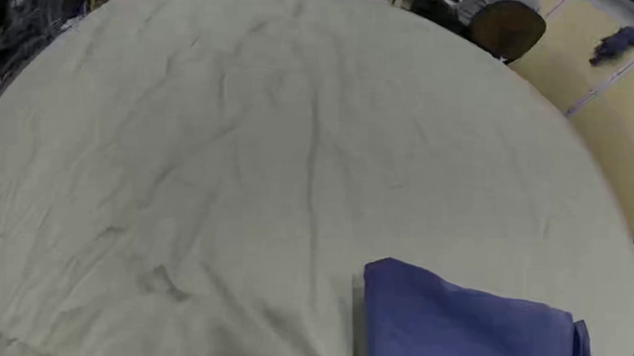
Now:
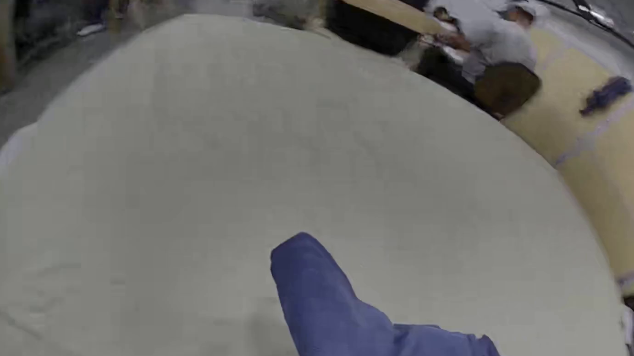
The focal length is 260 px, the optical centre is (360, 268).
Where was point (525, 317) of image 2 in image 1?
[528, 260]
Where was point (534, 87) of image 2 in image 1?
[539, 31]
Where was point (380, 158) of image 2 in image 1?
[311, 57]
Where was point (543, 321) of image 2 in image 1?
[554, 269]
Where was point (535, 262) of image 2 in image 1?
[541, 193]
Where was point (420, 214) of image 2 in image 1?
[356, 110]
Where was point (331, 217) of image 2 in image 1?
[215, 115]
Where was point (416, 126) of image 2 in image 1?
[376, 36]
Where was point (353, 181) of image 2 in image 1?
[261, 79]
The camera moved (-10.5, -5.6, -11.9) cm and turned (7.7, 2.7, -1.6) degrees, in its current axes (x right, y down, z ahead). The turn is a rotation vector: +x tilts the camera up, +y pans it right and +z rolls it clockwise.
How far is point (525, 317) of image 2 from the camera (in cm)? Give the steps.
In image 1: (528, 260)
Lens distortion: too large to triangulate
Estimated depth ~ 40.2 cm
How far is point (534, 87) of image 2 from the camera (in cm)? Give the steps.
In image 1: (539, 31)
Lens distortion: too large to triangulate
Estimated depth ~ 102.7 cm
